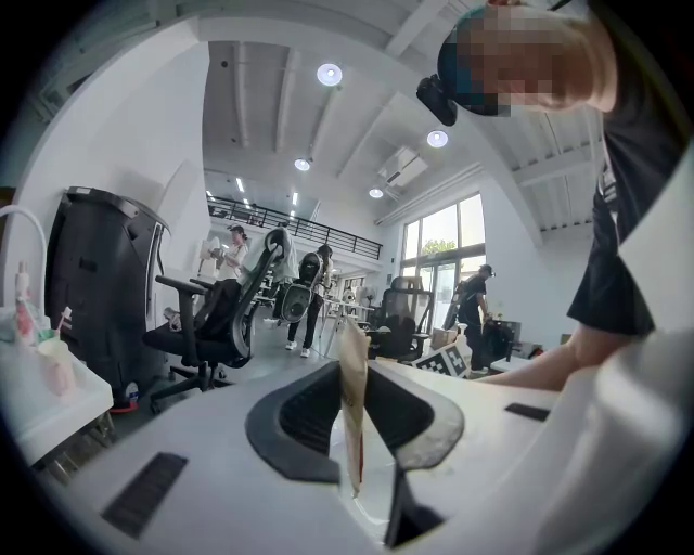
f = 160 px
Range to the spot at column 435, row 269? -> approximately 471.8 centimeters
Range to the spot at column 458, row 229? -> approximately 410.8 centimeters
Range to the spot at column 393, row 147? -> approximately 433.0 centimeters
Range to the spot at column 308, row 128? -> approximately 427.8 centimeters
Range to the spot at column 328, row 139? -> approximately 452.2 centimeters
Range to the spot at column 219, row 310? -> approximately 73.5 centimeters
